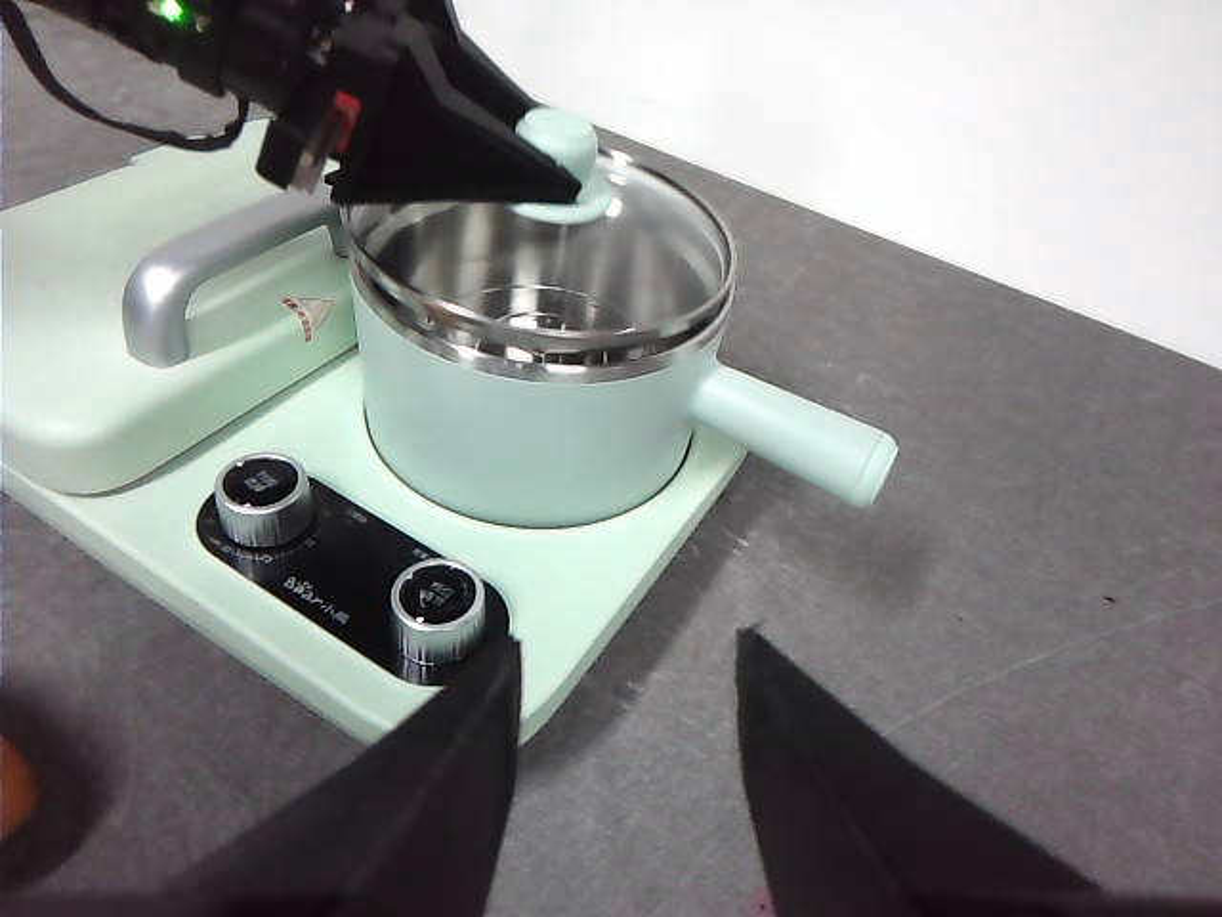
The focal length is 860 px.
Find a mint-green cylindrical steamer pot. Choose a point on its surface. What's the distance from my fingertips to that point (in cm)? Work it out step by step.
Where the fingertips would meet: at (633, 662), depth ≈ 12.3 cm
Mint-green cylindrical steamer pot: at (541, 342), depth ≈ 29.9 cm
Ahead = object depth − fingertip depth = 29.9 − 12.3 = 17.6 cm
Right of the fingertips ≈ -3.1 cm
Down from the fingertips ≈ -6.9 cm
Total distance = √(ahead² + right² + down²) = √(17.6² + (-3.1)² + (-6.9)²) = 19.2 cm
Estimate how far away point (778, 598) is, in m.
0.424
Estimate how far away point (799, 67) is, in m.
0.693
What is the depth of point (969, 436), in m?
0.540
